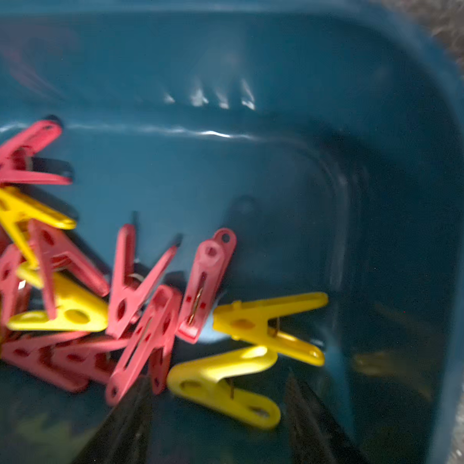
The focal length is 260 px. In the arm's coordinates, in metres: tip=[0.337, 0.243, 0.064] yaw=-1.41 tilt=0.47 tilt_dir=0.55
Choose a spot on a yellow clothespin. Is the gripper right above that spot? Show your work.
Yellow clothespin: pixel (195, 382)
Where the gripper would land: (232, 342)
Offset right in the picture ≈ -0.019 m
Offset up in the picture ≈ -0.021 m
Picture right, in the arm's axes = (cos(yaw), sin(yaw)) = (cos(-1.41), sin(-1.41)) = (0.160, -0.987)
Picture up, in the arm's axes = (-sin(yaw), cos(yaw)) = (0.987, 0.160)
Move = offset right × picture right + offset up × picture up = -0.019 × (0.160, -0.987) + (-0.021) × (0.987, 0.160) = (-0.024, 0.015) m
Goal = tip + move = (0.337, 0.243) + (-0.024, 0.015) = (0.313, 0.258) m
Distance to move = √((-0.024)² + 0.015²) = 0.028 m
Lined up (within 0.02 m)? 0.028 ≥ 0.02, so no
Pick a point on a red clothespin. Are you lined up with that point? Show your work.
Red clothespin: pixel (214, 253)
Where the gripper would land: (232, 342)
Offset right in the picture ≈ -0.006 m
Offset up in the picture ≈ 0.044 m
Picture right, in the arm's axes = (cos(yaw), sin(yaw)) = (cos(-1.41), sin(-1.41)) = (0.160, -0.987)
Picture up, in the arm's axes = (-sin(yaw), cos(yaw)) = (0.987, 0.160)
Move = offset right × picture right + offset up × picture up = -0.006 × (0.160, -0.987) + 0.044 × (0.987, 0.160) = (0.042, 0.013) m
Goal = tip + move = (0.337, 0.243) + (0.042, 0.013) = (0.379, 0.256) m
Distance to move = √(0.042² + 0.013²) = 0.044 m
Lined up (within 0.02 m)? 0.044 ≥ 0.02, so no
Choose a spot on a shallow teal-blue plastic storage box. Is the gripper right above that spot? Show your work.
Shallow teal-blue plastic storage box: pixel (283, 121)
Where the gripper would land: (232, 342)
Offset right in the picture ≈ 0.023 m
Offset up in the picture ≈ 0.099 m
Picture right, in the arm's axes = (cos(yaw), sin(yaw)) = (cos(-1.41), sin(-1.41)) = (0.160, -0.987)
Picture up, in the arm's axes = (-sin(yaw), cos(yaw)) = (0.987, 0.160)
Move = offset right × picture right + offset up × picture up = 0.023 × (0.160, -0.987) + 0.099 × (0.987, 0.160) = (0.101, -0.007) m
Goal = tip + move = (0.337, 0.243) + (0.101, -0.007) = (0.438, 0.236) m
Distance to move = √(0.101² + (-0.007)²) = 0.101 m
Lined up (within 0.02 m)? 0.101 ≥ 0.02, so no
